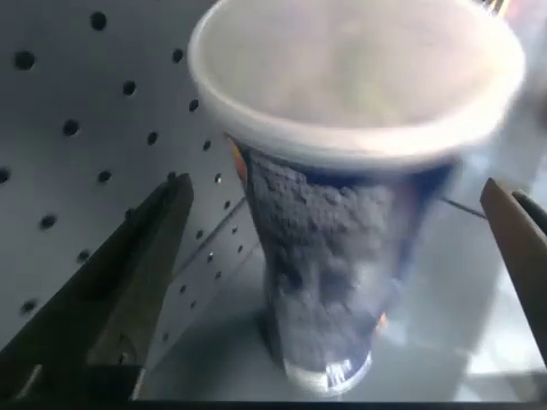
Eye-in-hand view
**What distance separates the surface at [503, 199] from the camera?**
Its depth is about 10.5 cm.

**What distance separates the can seen at [342, 273] from the camera?**
Its depth is about 9.9 cm.

**What distance separates the surface at [359, 292] from the camera?**
Its depth is about 10.8 cm.

**What distance separates the surface at [524, 385] from the camera?**
Its depth is about 21.2 cm.

**What distance separates the surface at [332, 311] from the camera?**
Its depth is about 11.7 cm.

**What distance separates the surface at [76, 363] from the camera?**
Its depth is about 6.6 cm.

**camera to the surface at [350, 281] distance pls**
That's 10.3 cm.

